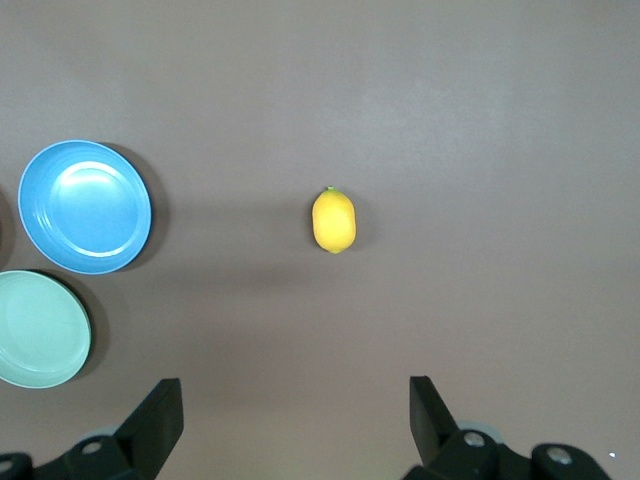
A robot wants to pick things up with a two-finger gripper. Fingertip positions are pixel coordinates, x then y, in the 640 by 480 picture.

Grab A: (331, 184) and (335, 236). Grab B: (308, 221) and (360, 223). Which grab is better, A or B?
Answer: B

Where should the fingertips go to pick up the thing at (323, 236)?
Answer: [[306, 220], [362, 220]]

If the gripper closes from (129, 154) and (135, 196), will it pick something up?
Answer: No

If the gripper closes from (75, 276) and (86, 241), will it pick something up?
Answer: Yes

